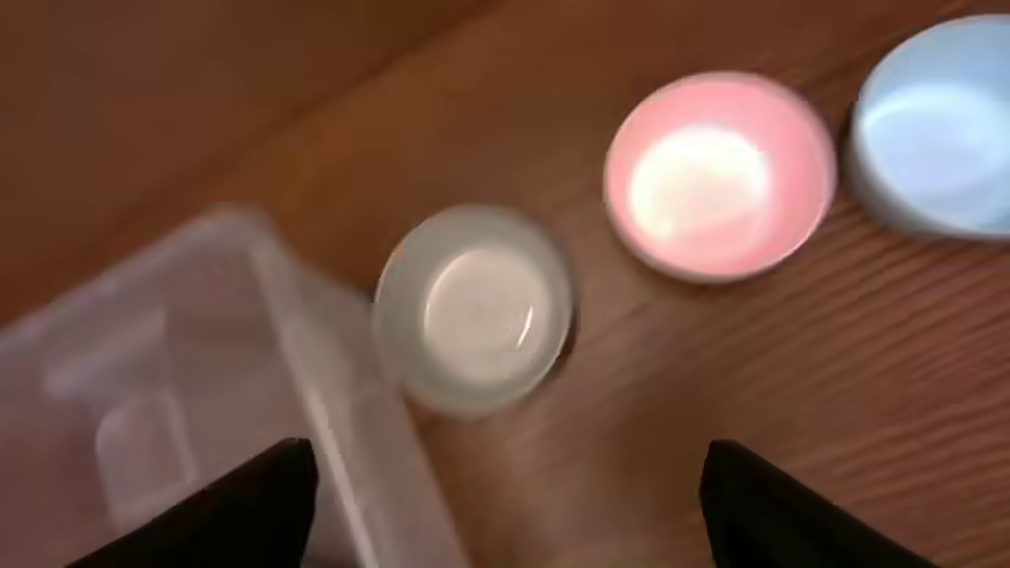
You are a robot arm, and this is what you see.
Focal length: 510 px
Relative to the pink bowl at 721,179, tell me if the blue bowl at 939,134 is right or left in the image. Right
Does the white bowl at 472,308 measure narrower than 5.6 centimeters? Answer yes or no. No
On screen, must the blue bowl at 939,134 move down or up to reach the white bowl at 472,308? Down
The direction from the white bowl at 472,308 to the pink bowl at 721,179 in the image: down or up? Up
Could you check if the pink bowl at 721,179 is to the left or right of the white bowl at 472,308 in this image? Right
